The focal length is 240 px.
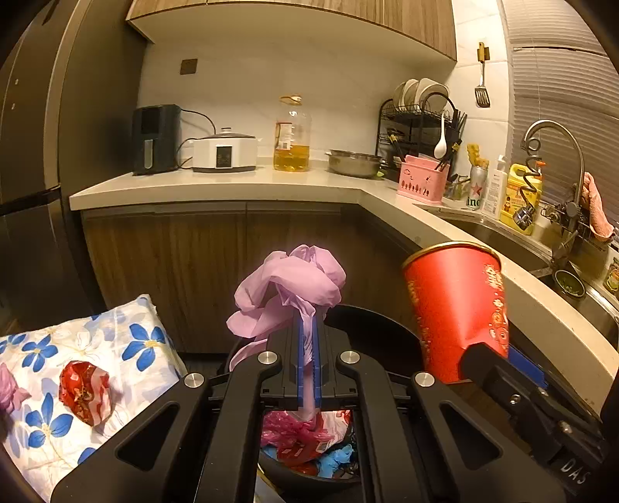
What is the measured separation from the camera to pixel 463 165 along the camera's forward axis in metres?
0.875

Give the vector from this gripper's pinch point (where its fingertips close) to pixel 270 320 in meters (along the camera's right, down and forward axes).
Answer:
(-0.021, 0.003, 0.000)

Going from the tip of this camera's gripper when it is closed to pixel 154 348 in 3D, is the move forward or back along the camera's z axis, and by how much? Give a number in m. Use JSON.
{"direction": "forward", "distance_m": 0.156}

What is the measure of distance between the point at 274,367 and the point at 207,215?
66.6 cm

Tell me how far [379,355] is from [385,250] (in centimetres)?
36.8

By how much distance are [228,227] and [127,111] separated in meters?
0.868

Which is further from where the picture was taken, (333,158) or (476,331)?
(333,158)

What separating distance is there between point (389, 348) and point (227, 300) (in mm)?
636

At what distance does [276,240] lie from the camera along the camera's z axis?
0.740 metres

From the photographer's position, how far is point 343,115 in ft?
3.652

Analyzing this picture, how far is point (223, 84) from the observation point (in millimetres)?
907

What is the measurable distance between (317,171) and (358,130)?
390 millimetres

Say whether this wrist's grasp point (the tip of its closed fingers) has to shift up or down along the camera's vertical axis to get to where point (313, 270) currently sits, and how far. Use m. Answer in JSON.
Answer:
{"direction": "up", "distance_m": 0.026}

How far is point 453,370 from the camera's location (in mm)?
97

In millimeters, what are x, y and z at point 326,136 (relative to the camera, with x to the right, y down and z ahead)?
(98, -610, 1148)

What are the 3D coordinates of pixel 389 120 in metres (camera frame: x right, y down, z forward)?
(0.453, -0.744, 1.135)

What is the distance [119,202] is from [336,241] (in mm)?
715

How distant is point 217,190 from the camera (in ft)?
2.031

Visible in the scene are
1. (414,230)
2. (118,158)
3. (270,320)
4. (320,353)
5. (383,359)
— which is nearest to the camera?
(320,353)

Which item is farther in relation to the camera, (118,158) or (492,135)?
(118,158)

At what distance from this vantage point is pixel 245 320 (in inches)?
5.47

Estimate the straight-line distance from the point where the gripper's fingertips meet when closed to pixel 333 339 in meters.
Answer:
0.043

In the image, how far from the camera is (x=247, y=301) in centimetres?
14.4

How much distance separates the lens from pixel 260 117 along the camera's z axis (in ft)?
3.382

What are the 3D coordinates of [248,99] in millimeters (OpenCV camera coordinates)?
(-294, -757, 975)

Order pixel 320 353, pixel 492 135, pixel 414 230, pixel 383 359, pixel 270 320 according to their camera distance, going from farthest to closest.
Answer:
pixel 492 135
pixel 414 230
pixel 383 359
pixel 270 320
pixel 320 353
